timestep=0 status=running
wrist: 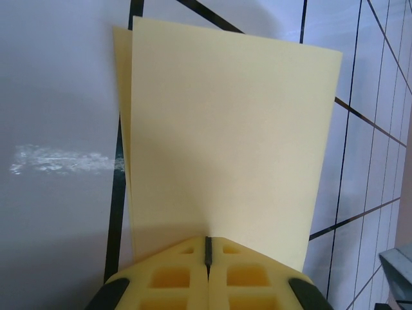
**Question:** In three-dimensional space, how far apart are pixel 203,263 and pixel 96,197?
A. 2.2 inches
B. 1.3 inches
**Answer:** B.

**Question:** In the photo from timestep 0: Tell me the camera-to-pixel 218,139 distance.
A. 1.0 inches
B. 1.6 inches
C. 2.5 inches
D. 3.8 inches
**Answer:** D.

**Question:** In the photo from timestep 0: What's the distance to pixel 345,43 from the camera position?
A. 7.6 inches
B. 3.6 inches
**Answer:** A.

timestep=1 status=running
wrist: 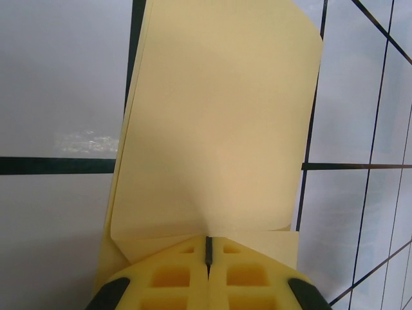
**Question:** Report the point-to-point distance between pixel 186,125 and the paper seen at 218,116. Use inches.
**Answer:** 0.6 inches

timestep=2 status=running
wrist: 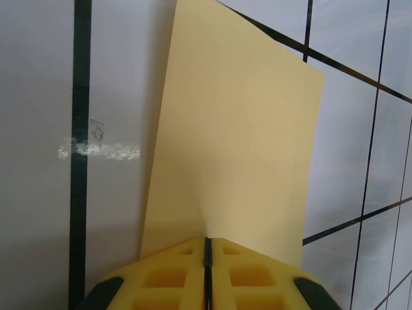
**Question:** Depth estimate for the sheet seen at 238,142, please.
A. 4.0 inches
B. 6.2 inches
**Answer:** A.

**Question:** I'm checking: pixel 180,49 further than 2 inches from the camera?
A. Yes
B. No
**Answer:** A.

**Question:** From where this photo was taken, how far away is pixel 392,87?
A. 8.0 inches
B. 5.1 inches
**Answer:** A.

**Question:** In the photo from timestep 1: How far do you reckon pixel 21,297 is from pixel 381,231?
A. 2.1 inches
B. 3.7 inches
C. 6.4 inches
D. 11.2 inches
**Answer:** D.

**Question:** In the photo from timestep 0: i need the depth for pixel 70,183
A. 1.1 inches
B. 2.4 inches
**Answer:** B.

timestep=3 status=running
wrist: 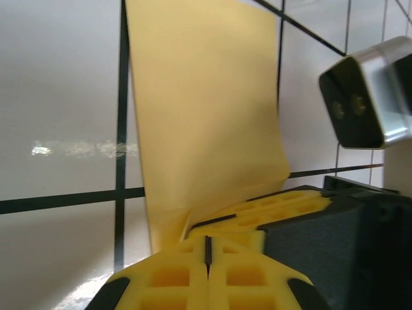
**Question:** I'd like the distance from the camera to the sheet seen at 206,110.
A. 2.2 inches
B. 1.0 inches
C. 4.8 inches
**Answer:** C.

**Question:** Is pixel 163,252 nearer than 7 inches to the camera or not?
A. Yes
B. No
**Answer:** A.

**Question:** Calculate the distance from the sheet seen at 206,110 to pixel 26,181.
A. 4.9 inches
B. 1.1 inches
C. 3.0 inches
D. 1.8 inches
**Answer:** C.

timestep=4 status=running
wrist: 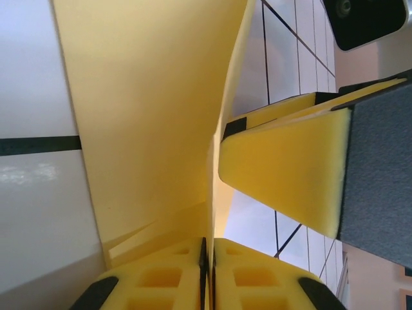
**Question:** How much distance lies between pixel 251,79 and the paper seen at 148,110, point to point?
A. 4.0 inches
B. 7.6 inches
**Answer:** A.

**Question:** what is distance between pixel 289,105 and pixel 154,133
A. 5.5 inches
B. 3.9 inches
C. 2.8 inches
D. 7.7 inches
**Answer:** C.

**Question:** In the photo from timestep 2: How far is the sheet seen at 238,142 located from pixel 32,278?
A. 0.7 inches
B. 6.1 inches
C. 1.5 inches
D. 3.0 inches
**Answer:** D.

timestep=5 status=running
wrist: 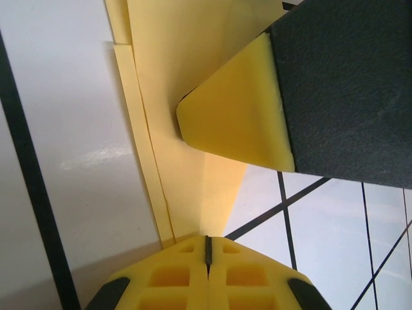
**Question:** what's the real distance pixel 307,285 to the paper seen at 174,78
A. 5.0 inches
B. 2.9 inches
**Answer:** B.

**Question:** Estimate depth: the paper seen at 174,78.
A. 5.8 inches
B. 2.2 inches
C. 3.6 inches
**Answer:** C.

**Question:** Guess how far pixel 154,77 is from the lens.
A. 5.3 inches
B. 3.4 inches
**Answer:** B.

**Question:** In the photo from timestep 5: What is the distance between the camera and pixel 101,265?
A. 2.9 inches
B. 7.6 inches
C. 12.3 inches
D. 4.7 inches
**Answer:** A.

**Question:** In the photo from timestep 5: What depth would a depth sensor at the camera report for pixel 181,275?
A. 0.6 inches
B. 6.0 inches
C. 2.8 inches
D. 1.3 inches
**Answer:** C.

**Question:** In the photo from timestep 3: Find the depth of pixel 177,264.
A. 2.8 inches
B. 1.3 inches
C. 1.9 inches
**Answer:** A.

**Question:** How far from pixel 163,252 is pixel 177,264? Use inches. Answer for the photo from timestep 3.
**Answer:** 0.3 inches

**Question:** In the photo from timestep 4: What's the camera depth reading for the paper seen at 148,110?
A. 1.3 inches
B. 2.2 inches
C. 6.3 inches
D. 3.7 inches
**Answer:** D.

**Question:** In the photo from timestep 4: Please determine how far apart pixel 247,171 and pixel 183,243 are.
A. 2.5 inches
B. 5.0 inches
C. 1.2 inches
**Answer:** C.

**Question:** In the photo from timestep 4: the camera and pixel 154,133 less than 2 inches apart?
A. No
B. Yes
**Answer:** A.

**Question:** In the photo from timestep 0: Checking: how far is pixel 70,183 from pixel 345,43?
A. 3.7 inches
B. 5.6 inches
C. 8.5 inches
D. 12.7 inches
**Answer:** C.

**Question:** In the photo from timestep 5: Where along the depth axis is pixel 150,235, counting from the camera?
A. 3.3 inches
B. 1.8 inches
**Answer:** A.

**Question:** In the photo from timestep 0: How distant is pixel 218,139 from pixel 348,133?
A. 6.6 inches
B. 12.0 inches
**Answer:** A.

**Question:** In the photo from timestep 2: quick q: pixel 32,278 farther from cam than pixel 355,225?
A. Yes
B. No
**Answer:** B.

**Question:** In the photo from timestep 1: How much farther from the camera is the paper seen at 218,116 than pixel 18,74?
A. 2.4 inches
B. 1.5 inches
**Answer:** B.

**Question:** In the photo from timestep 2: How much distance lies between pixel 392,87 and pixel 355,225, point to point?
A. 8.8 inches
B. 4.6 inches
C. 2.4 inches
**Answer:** B.

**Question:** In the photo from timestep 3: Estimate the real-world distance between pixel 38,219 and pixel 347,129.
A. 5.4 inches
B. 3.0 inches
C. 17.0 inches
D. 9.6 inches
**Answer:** A.

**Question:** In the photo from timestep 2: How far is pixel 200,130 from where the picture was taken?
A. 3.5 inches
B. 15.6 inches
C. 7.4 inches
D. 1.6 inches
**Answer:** A.

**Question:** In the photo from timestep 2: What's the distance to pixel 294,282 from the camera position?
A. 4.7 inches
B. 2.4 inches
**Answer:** B.

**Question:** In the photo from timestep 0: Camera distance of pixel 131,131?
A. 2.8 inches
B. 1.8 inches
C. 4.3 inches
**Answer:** A.

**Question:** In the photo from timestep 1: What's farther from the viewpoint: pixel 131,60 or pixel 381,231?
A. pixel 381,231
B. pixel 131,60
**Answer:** A.

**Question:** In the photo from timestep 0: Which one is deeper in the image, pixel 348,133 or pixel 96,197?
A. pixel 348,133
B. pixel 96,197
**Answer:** A.

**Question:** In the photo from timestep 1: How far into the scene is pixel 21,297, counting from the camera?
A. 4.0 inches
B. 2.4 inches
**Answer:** B.

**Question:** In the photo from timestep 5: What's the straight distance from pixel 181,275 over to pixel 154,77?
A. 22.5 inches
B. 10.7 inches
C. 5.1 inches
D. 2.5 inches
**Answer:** D.

